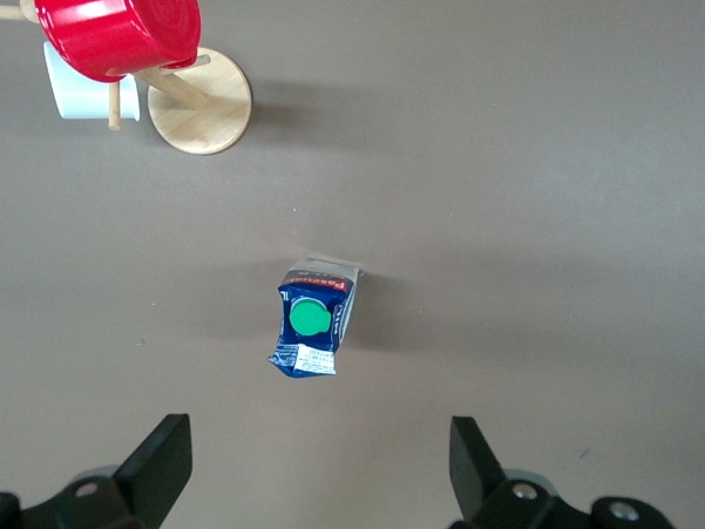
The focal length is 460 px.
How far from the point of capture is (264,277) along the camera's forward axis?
1.945 ft

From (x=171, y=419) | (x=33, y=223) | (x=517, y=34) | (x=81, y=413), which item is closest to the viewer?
(x=171, y=419)

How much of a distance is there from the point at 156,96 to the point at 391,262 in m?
0.35

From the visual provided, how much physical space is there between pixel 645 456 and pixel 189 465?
684 millimetres

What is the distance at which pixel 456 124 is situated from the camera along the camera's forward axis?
561 mm

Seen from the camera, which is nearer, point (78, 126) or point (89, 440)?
point (78, 126)

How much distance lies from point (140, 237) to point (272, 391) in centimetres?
26.9

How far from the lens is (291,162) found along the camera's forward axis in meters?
0.57

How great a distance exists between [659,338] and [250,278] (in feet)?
1.78

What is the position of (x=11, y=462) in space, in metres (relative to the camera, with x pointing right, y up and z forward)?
(-0.490, -0.285, 0.638)

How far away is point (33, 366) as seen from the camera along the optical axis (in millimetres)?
616

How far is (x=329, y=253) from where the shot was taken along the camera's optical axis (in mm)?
587

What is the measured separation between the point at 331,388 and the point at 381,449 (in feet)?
0.37

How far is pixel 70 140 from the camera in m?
0.57

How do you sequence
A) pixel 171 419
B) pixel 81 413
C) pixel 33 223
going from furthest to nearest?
pixel 81 413 > pixel 33 223 > pixel 171 419

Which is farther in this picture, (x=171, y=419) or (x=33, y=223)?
(x=33, y=223)

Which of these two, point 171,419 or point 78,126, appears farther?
point 78,126

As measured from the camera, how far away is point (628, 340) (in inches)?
23.44

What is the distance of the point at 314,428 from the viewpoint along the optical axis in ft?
2.04

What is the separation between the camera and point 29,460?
2.092 feet

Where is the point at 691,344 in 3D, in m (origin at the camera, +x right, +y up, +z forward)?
(0.446, -0.105, 0.594)

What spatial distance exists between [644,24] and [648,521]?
0.63 m

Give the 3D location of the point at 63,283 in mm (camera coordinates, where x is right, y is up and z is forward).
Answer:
(-385, -25, 598)
